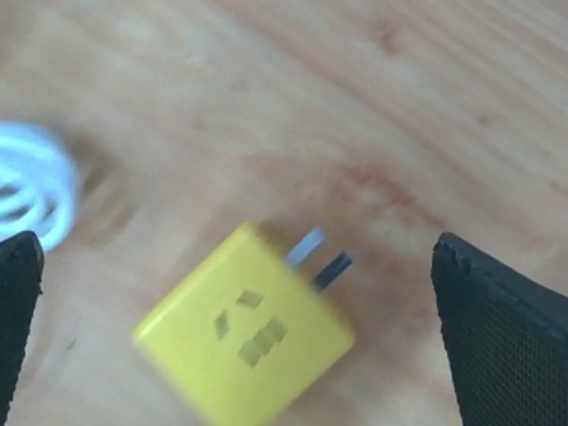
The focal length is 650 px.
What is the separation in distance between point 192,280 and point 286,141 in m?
0.09

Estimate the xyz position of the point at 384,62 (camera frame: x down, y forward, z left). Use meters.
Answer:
(-0.069, 0.294, -0.045)

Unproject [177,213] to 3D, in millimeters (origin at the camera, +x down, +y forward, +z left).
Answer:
(0, 299, 49)

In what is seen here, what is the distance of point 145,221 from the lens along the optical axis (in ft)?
0.98

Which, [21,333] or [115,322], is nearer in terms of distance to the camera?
[21,333]

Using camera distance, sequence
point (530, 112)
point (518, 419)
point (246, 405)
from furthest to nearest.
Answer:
point (530, 112) > point (246, 405) > point (518, 419)

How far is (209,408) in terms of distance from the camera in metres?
0.24

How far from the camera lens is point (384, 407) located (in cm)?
29.4

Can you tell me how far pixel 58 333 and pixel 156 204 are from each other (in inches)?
2.94

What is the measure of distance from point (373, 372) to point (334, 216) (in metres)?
0.07

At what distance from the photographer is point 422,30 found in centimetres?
29.3

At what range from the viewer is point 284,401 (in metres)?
0.24

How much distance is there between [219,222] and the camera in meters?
0.30

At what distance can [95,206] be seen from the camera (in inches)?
11.84

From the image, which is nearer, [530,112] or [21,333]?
[21,333]

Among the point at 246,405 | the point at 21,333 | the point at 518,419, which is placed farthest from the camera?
the point at 246,405

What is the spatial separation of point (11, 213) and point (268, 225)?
111 millimetres

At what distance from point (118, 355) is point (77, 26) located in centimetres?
15.6

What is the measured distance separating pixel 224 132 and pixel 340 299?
92 millimetres

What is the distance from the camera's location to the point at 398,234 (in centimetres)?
29.3

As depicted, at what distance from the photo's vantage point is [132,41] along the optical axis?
30.0cm

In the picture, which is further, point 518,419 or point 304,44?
point 304,44

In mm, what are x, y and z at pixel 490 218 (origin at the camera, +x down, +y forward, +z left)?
(2, 291, -91)
